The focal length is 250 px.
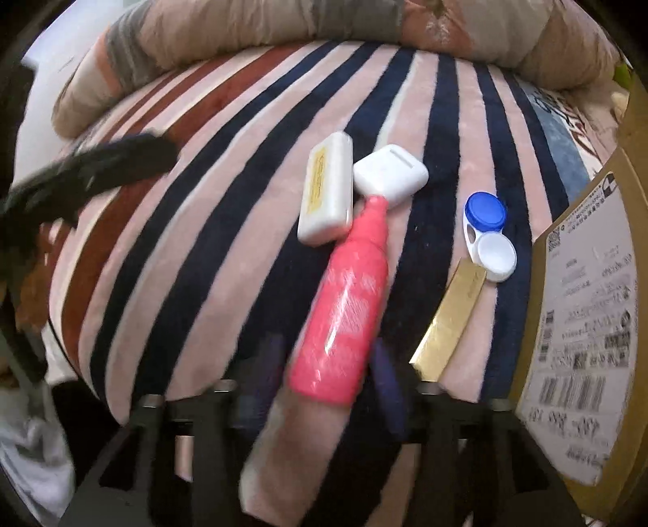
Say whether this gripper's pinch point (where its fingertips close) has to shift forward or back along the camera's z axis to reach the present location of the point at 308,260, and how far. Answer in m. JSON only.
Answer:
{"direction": "forward", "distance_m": 0.020}

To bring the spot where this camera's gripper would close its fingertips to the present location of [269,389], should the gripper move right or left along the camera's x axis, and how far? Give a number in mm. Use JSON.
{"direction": "left", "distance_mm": 22}

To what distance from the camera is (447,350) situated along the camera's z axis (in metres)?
0.107

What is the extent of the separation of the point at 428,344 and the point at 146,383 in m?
0.179

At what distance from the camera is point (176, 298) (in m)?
0.149

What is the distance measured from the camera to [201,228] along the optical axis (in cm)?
16.8

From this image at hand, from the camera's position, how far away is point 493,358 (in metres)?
0.112

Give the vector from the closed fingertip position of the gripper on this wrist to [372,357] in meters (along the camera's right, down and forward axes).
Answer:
(0.020, -0.001, -0.024)

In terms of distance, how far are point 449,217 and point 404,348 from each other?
9.2cm

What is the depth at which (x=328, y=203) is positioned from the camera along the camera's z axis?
0.431ft

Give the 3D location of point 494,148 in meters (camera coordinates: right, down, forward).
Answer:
(0.162, -0.121, 0.172)

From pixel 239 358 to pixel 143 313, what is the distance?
8.9 cm

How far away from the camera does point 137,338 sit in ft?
0.461

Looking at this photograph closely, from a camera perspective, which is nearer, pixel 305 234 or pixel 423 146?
pixel 305 234

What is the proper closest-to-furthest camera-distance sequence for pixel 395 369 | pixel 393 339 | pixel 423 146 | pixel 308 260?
pixel 395 369, pixel 393 339, pixel 308 260, pixel 423 146

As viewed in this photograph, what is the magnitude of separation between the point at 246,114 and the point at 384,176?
187 mm

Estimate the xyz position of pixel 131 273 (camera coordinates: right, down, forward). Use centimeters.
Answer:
(-16.0, -0.3, 16.2)

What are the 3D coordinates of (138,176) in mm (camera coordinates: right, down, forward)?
(-73, -39, 72)

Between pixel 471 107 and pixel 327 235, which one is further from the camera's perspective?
pixel 471 107

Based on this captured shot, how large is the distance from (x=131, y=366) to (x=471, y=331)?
227mm

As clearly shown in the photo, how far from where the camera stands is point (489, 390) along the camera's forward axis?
10.6 centimetres

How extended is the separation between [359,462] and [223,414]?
81mm

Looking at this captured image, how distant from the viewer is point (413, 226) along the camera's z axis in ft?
0.491

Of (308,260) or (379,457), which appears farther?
(308,260)

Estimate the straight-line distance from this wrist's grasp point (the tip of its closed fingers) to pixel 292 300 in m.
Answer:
0.032

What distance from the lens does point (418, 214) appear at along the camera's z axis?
153mm

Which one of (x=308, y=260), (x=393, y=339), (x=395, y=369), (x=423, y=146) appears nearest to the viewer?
(x=395, y=369)
